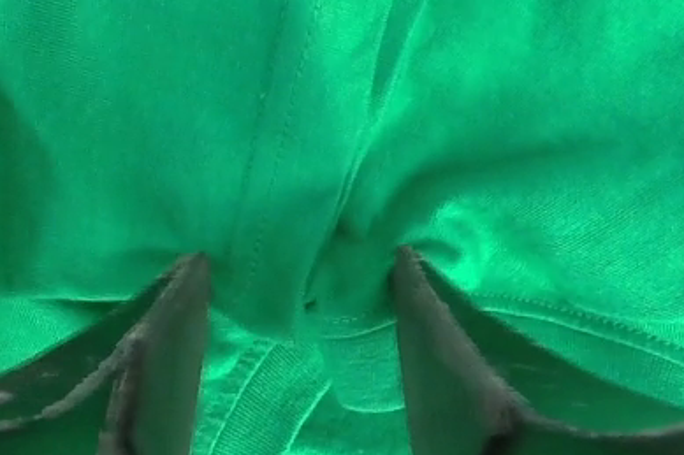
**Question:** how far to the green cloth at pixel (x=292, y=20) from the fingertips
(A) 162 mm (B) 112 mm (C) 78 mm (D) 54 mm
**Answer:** (D)

